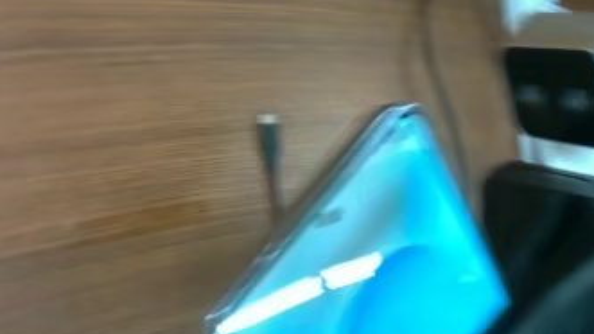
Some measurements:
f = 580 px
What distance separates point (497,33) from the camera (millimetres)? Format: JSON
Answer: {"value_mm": 554}
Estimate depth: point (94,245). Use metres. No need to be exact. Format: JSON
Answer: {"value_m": 0.36}
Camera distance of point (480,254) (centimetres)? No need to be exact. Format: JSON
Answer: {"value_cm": 17}
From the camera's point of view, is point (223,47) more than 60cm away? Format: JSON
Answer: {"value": false}
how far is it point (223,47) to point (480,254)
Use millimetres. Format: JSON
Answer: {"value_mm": 280}
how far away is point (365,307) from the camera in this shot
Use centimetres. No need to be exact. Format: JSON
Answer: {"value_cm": 15}
